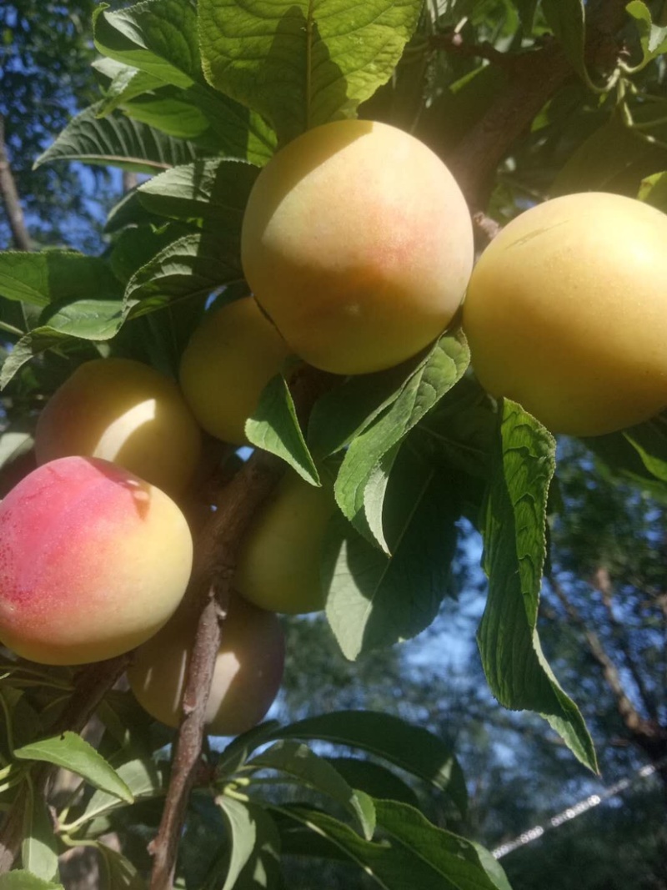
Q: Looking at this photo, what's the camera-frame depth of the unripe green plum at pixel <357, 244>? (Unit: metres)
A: Approx. 0.255 m
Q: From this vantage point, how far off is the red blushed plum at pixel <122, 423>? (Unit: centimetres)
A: Approx. 30.0 cm
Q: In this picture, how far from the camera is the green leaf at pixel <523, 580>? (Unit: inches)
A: Approx. 9.3 in
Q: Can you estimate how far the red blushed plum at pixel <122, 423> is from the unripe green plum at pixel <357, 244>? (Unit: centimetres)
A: Approx. 8.3 cm
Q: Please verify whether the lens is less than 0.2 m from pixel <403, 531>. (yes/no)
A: No
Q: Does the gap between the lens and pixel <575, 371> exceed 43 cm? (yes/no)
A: No
